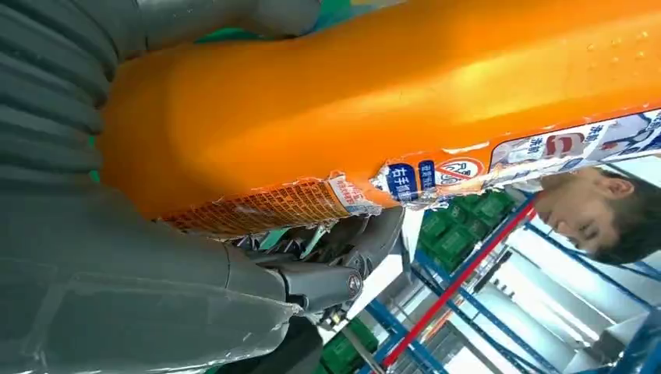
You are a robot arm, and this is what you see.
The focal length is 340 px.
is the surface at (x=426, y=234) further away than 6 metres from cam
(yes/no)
no
